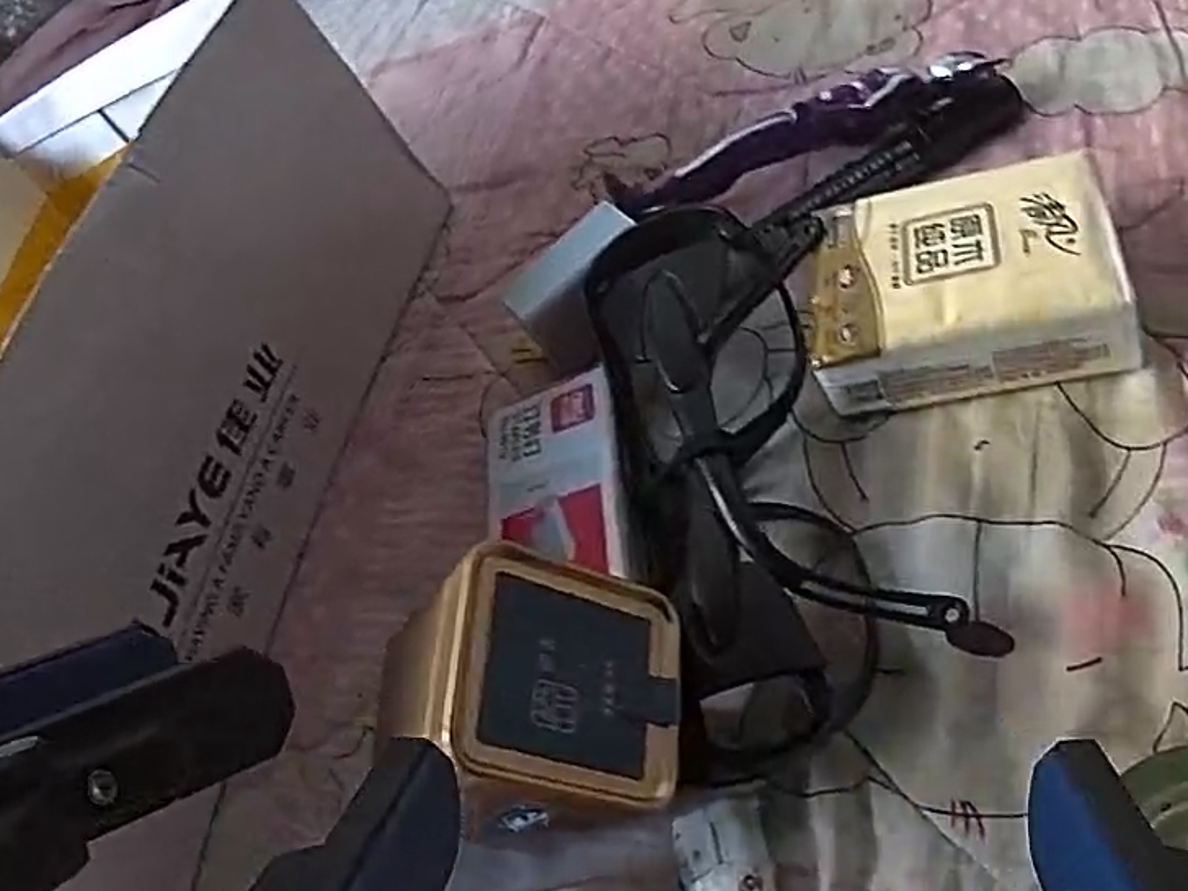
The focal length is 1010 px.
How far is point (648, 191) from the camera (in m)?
0.28
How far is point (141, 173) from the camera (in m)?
0.23
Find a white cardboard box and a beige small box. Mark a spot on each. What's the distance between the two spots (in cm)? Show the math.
White cardboard box: at (149, 447), depth ≈ 24.0 cm
Beige small box: at (965, 284), depth ≈ 21.8 cm
Offset across the image ≈ 21.4 cm
Depth offset = 24.0 - 21.8 = 2.2 cm
Distance = √(offset across the image² + depth offset²) = √(21.4² + 2.2²) = 21.5 cm
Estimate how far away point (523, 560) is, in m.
0.19
